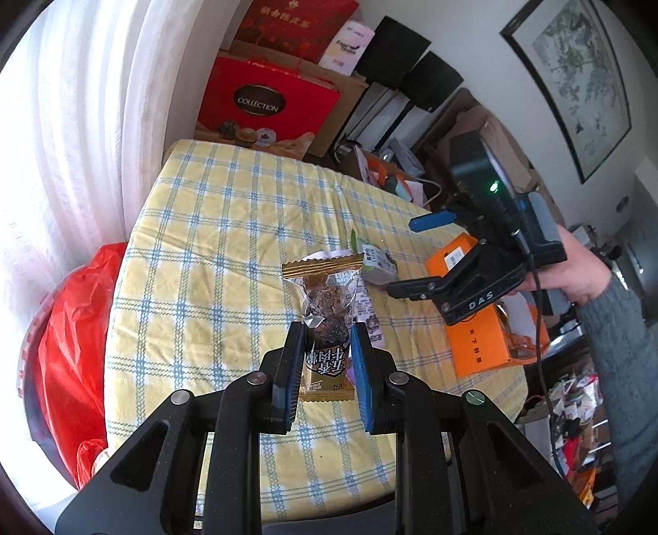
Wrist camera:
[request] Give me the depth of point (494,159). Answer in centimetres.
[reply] 12.5 centimetres
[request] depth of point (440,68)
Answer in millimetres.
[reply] 638 millimetres
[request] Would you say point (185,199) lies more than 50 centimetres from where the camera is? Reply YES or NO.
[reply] NO
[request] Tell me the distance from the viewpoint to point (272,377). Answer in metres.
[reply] 0.081 metres
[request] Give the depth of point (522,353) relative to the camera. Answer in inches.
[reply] 12.1 inches
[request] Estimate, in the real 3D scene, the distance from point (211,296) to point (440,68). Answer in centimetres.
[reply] 99.4 centimetres
